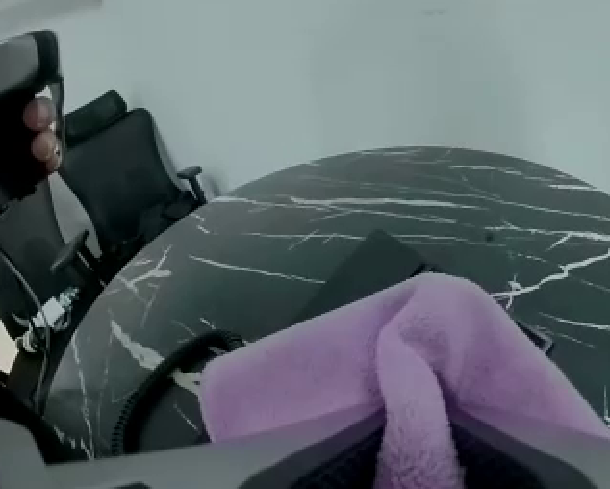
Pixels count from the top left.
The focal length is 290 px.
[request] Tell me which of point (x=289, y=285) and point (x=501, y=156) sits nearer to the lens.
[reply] Point (x=289, y=285) is closer.
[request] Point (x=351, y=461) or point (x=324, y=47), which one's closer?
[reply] Point (x=351, y=461), I think.
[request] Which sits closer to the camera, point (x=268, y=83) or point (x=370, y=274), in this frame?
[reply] point (x=370, y=274)
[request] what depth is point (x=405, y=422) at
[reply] About 3.1 inches from the camera.
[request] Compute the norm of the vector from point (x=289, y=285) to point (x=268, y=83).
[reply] approx 33.5 inches
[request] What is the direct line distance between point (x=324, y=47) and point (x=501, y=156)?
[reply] They're about 23.2 inches apart.
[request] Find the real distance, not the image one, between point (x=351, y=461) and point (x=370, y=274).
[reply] I'd say 4.0 inches.
